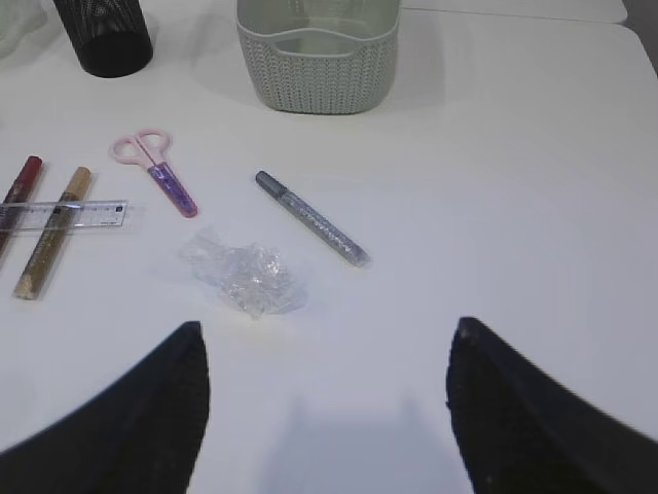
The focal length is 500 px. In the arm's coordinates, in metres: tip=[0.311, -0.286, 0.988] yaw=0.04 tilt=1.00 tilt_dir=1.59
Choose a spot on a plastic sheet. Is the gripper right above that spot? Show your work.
Plastic sheet: at (245, 272)
Where the gripper would land: (309, 471)
Error right in the image ≈ -0.051 m
Error up in the image ≈ 0.145 m
Image right, in the arm's axes = (cos(yaw), sin(yaw)) = (cos(0.04), sin(0.04)) = (0.999, 0.040)
Image up, in the arm's axes = (-sin(yaw), cos(yaw)) = (-0.040, 0.999)
Move = error right · image right + error up · image up = -0.051 · (0.999, 0.040) + 0.145 · (-0.040, 0.999) = (-0.057, 0.143) m
Goal = tip + move = (0.311, -0.286) + (-0.057, 0.143) = (0.254, -0.143) m
Distance to move = √((-0.057)² + 0.143²) = 0.154 m
Lined up (within 0.02 m)? 0.154 ≥ 0.02, so no
